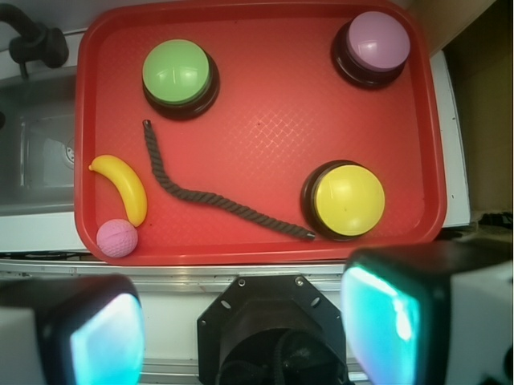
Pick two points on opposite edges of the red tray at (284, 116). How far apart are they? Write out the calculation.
Actual size ~ 40.8 cm
Opposite edges: (75, 135), (437, 127)
Apparent size = sqrt((437 - 75)**2 + (135 - 127)**2) = 362 px
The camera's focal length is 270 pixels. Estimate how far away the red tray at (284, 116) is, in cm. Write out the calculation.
Depth = focal length * actual size / apparent size = 270 * 40.8 / 362 = 30.4 cm
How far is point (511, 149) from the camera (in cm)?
24.3
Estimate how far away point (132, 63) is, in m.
0.301
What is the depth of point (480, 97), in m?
0.274
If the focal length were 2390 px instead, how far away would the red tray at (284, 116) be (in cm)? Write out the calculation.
Depth = focal length * actual size / apparent size = 2390 * 40.8 / 362 = 269.4 cm
